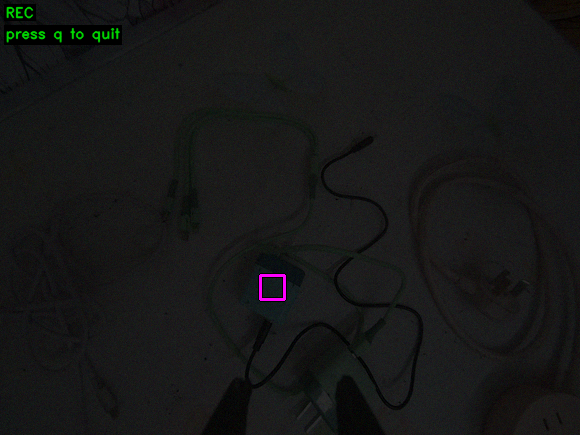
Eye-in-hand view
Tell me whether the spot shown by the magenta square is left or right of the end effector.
left

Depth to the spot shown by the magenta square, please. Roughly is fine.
24 centimeters

